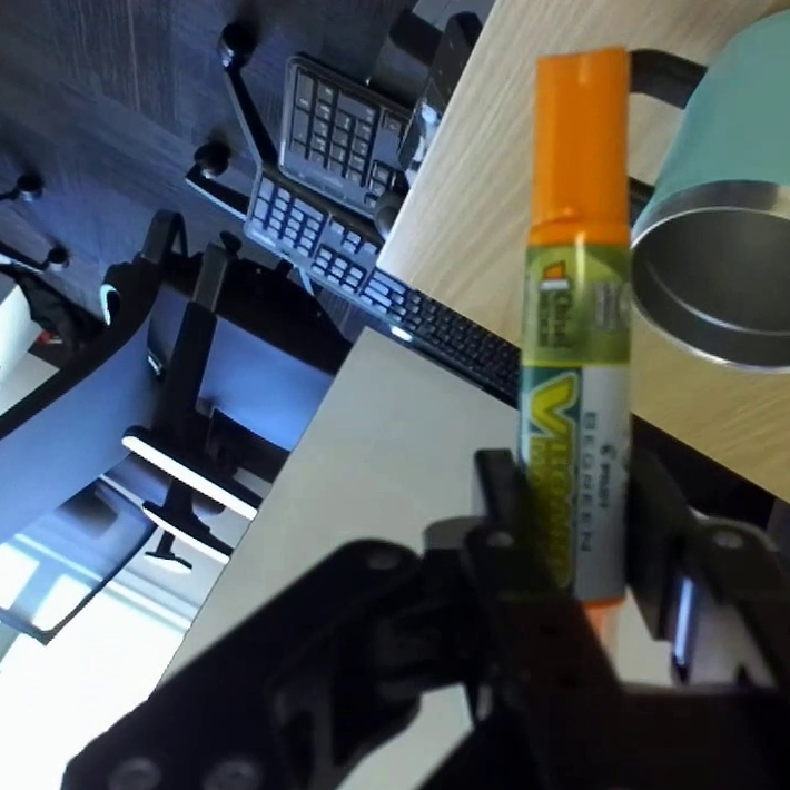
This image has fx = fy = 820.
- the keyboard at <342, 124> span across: 112 millimeters
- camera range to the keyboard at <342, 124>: 693 millimeters
